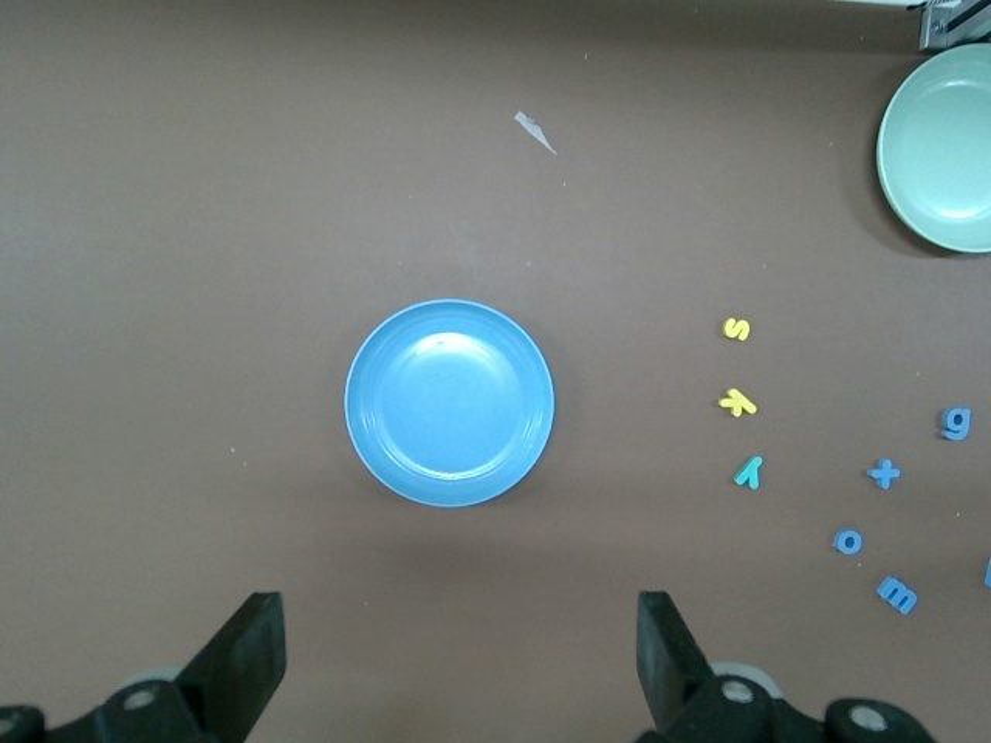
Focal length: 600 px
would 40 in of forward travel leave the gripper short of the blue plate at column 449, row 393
Nope.
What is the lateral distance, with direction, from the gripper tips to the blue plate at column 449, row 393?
My estimate is 4.0 cm left.
